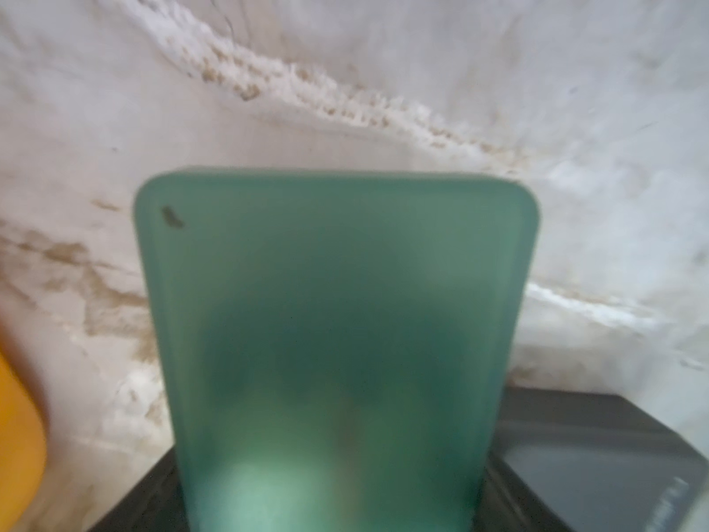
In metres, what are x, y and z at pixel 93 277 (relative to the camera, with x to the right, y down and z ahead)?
(-0.085, 0.003, 0.090)

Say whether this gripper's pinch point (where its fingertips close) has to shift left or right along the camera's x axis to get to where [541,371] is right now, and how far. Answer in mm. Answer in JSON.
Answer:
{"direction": "right", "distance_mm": 76}

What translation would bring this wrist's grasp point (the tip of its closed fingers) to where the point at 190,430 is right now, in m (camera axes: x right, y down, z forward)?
(-0.030, -0.016, -0.032)

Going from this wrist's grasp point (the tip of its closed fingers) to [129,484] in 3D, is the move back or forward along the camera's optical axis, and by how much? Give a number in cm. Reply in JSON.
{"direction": "forward", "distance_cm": 1.8}

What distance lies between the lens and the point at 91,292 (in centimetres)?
9.2

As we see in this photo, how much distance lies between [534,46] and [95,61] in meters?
0.12

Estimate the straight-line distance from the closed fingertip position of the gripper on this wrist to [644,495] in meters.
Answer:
0.10

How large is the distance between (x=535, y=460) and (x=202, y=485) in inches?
3.68

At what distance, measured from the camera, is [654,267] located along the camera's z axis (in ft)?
0.36

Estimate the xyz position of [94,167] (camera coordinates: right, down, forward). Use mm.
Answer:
(-77, -27, 82)

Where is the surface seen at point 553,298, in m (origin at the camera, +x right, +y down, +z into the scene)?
(0.068, 0.010, 0.108)

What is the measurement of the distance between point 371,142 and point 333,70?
0.068 ft

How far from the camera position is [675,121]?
96mm

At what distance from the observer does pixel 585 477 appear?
0.320 ft

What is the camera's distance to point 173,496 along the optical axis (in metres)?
0.07

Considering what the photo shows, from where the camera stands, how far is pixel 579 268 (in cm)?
10.6

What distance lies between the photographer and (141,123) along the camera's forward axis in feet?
0.26

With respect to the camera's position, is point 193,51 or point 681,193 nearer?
point 193,51

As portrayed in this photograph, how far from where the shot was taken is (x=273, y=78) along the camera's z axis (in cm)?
8.1

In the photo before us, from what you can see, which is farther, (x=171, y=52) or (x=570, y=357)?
(x=570, y=357)

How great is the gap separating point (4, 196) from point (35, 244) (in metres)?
0.01

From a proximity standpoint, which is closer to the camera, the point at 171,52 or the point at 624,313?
the point at 171,52

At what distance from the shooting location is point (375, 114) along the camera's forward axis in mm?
86

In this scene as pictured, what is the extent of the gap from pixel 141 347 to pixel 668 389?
0.645 ft

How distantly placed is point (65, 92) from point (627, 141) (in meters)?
0.16
